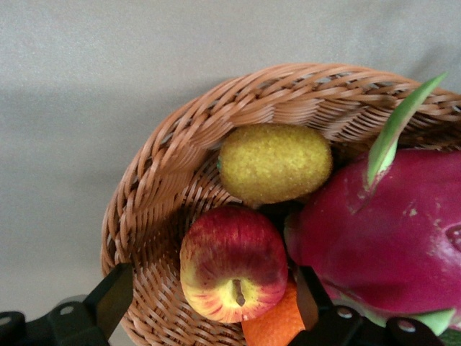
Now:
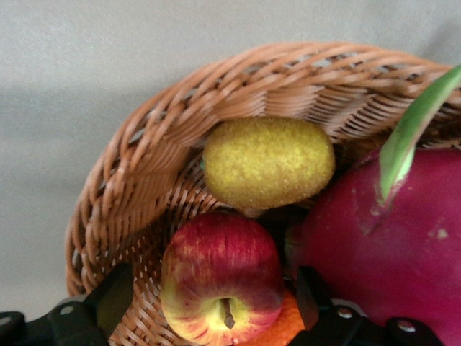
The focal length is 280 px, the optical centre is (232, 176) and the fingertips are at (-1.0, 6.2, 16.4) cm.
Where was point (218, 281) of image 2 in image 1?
[232, 264]
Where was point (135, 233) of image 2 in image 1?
[157, 223]
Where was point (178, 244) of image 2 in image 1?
[197, 232]
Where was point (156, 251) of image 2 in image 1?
[173, 241]
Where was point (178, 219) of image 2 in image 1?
[193, 213]
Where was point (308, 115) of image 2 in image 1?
[310, 122]
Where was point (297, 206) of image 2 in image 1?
[297, 202]
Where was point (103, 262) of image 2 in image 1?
[131, 248]
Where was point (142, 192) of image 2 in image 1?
[165, 187]
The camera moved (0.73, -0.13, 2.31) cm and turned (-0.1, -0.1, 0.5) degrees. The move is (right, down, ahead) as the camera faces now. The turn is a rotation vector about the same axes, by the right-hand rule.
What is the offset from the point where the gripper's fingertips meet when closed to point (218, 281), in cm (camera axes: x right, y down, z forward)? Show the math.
In image 1: (232, 264)
Lens distortion: small
Without the rotation = (232, 264) rotated by (0.1, 0.1, -0.5) degrees = (233, 263)
Disparity in y = 263 − 281 = -18 px
Pixels from centre = 263 − 176 = 87 px
Depth = (focal length × move down − pixels from centre × move ahead) ÷ disparity = (280 × (-0.13) − 87 × 2.31) ÷ (-18) = (-36.4 − 200.97) ÷ (-18) = -237.37 ÷ (-18) = 13.2 cm
Right of the camera = (x − centre x) × depth ÷ focal length = (218 − 232) × 13.2 ÷ 280 = -0.7 cm
Down from the camera = (y − centre y) × depth ÷ focal length = (281 − 176) × 13.2 ÷ 280 = 5.0 cm
Offset = (right, down, depth) − fingertips = (-0.7, 5.0, 13.2) − (-1.0, 6.2, 16.4) = (0.3, -1.2, -3.2) cm
Between the fingers? maybe
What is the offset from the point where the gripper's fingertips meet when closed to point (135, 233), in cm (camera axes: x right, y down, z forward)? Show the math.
In image 1: (157, 223)
Lens distortion: small
Without the rotation = (157, 223) rotated by (0.1, 0.1, -0.5) degrees = (158, 223)
Disparity in x = 158 − 135 = 23 px
Pixels from centre = 158 − 232 = -74 px
Depth = (focal length × move right − pixels from centre × move ahead) ÷ disparity = (280 × 0.73 − (-74) × 2.31) ÷ 23 = (204.4 − (-170.94)) ÷ 23 = 375.34 ÷ 23 = 16.3 cm
Right of the camera = (x − centre x) × depth ÷ focal length = (135 − 232) × 16.3 ÷ 280 = -5.6 cm
Down from the camera = (y − centre y) × depth ÷ focal length = (233 − 176) × 16.3 ÷ 280 = 3.3 cm
Offset = (right, down, depth) − fingertips = (-5.6, 3.3, 16.3) − (-1.0, 6.2, 16.4) = (-4.6, -2.9, -0.1) cm
Between the fingers? no
